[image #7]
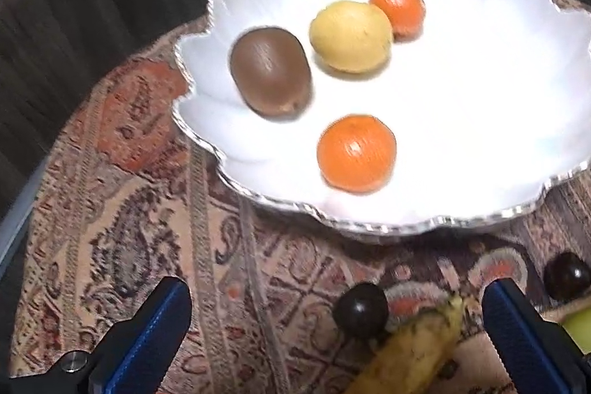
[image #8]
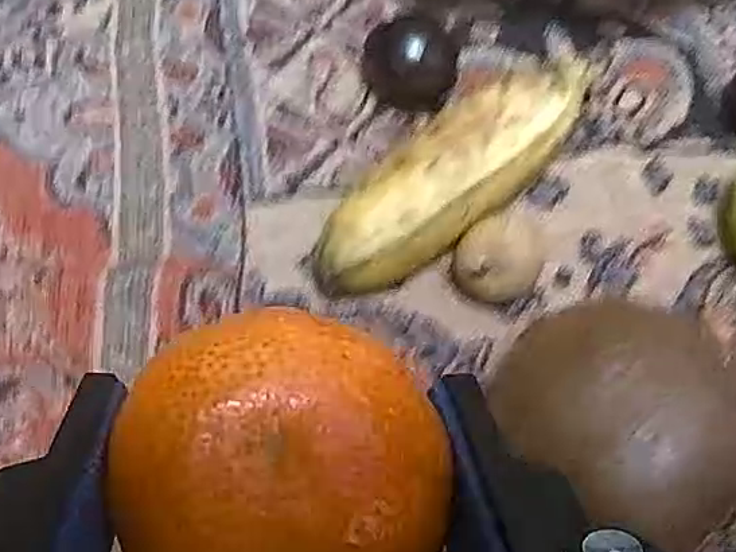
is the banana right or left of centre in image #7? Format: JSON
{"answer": "right"}
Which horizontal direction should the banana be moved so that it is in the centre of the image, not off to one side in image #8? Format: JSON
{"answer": "left"}
